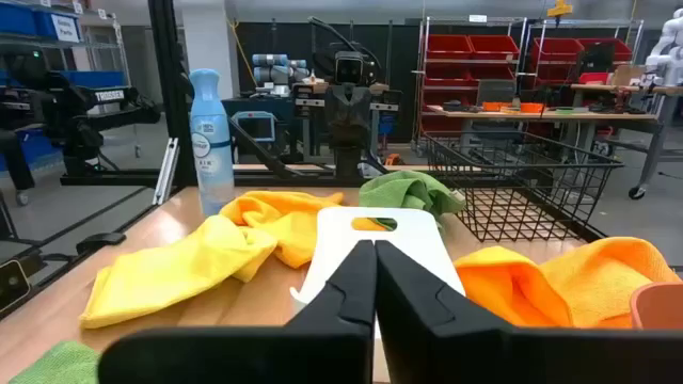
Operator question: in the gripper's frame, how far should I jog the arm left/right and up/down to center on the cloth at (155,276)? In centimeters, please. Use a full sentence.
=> To center the cloth at (155,276) on the tool axis, the gripper moves 22.2 cm left and 16.7 cm down.
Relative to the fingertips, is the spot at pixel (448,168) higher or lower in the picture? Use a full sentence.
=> The spot at pixel (448,168) is higher in the picture.
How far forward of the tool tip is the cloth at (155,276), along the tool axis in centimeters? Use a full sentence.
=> The along-axis distance from the fingertips to the cloth at (155,276) works out to 23.3 cm.
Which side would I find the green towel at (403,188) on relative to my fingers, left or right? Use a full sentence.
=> With the gripper as reference, the green towel at (403,188) sits to the right.
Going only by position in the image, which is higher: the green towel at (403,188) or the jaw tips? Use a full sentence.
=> The green towel at (403,188) is higher in the image.
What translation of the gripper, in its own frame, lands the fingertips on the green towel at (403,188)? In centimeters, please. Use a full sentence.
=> Using the gripper's own axes, the move from the fingertips to the green towel at (403,188) is 8.3 cm right, 12.7 cm down and 41.7 cm forward.
